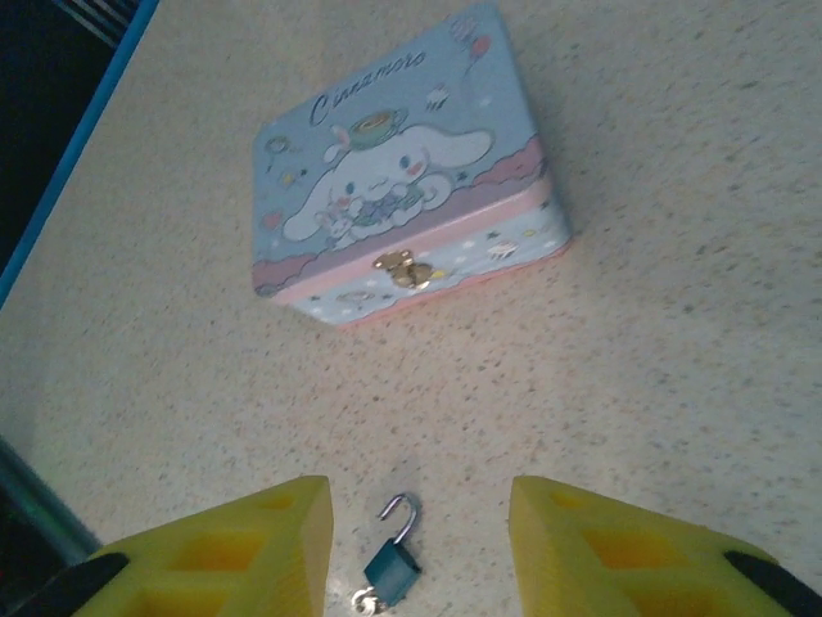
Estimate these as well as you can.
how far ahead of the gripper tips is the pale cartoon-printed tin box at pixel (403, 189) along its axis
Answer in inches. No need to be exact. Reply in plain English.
To be level with the pale cartoon-printed tin box at pixel (403, 189), the gripper must still advance 8 in.
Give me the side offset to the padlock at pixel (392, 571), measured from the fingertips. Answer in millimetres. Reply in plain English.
The side-to-side move that centers the gripper on the padlock at pixel (392, 571) is 13 mm to the left.
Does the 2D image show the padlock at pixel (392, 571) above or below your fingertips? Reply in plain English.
The padlock at pixel (392, 571) appears below the fingertips in the 2D image.
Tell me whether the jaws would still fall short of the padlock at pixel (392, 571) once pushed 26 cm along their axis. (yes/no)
no
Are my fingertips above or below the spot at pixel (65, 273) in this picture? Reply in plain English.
The fingertips appear below the spot at pixel (65, 273) in the picture.
